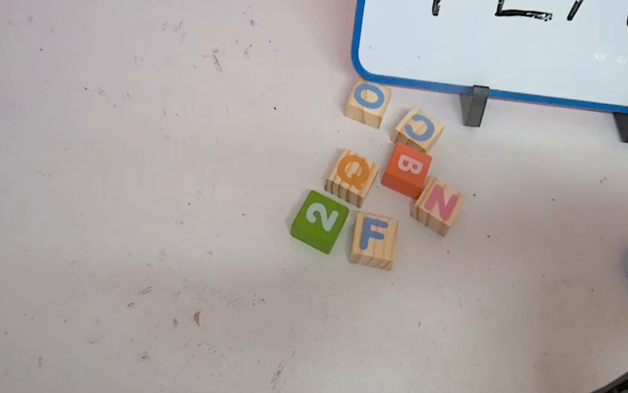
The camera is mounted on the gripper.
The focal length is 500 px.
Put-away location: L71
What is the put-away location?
L71
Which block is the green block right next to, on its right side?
The green block is next to the wooden block with a blue F on it.
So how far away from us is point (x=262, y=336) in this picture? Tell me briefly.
The camera is 307 mm from point (x=262, y=336).
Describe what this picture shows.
Several wooden and painted blocks with letters or numbers sit on a pale, scuffed surface, near a blue-edged whiteboard with black writing.
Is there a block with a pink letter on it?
Yes, there is.
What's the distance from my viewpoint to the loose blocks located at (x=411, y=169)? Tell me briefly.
It's roughly 367 mm from the lens.
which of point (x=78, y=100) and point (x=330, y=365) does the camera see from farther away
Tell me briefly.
I think point (x=78, y=100).
